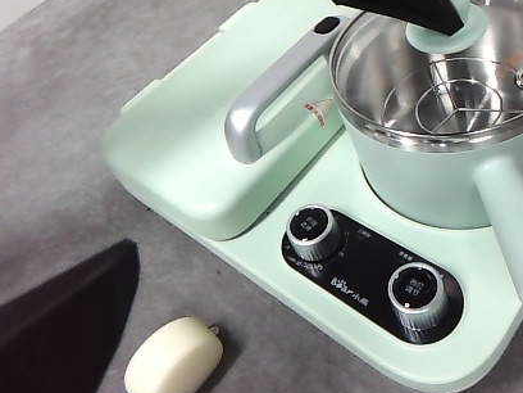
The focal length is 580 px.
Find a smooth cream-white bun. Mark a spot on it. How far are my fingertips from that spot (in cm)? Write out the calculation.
Where the fingertips would meet: at (353, 256), depth ≈ 12.3 cm
Smooth cream-white bun: at (166, 370), depth ≈ 37.7 cm
Forward = object depth - fingertip depth = 37.7 - 12.3 = 25.4 cm
Right of the fingertips ≈ -11.9 cm
Down from the fingertips ≈ 13.4 cm
Straight-line distance = √(forward² + right² + down²) = √(25.4² + (-11.9)² + 13.4²) = 31.1 cm
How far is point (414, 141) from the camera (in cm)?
32.4
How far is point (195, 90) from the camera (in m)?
0.486
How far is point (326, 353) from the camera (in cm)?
39.8
